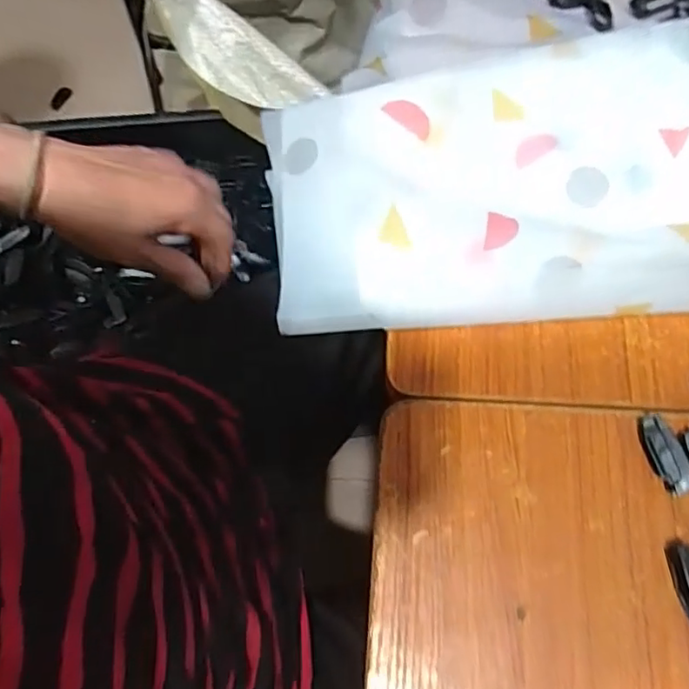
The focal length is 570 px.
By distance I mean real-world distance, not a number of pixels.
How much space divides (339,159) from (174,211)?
11.3cm

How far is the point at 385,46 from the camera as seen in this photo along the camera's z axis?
0.454 metres

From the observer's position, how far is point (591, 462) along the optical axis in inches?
13.22

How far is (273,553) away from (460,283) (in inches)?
9.24

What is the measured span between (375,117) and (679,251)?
224 mm

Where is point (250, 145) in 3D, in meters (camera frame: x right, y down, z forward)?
(-0.125, -0.274, 0.825)

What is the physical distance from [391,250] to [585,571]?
22.8cm

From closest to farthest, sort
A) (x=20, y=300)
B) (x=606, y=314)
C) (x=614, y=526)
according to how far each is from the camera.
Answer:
(x=614, y=526)
(x=606, y=314)
(x=20, y=300)

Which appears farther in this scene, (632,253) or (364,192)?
(364,192)

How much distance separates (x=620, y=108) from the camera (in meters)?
0.380

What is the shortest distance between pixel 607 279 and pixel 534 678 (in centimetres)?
23.7

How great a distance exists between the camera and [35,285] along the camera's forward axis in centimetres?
83.5

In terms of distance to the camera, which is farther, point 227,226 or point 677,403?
point 227,226

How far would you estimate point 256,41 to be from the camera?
0.584 metres

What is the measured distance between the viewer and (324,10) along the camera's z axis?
85.1 cm

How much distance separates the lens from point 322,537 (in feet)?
2.827

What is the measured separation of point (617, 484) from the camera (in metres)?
0.330

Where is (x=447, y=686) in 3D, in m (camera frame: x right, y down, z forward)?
(0.056, 0.184, 0.298)

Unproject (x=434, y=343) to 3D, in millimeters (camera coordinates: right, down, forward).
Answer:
(60, -1, 369)

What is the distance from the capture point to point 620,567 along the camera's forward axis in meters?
0.311

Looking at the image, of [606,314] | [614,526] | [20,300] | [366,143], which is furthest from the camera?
[20,300]

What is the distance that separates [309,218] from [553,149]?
0.178m
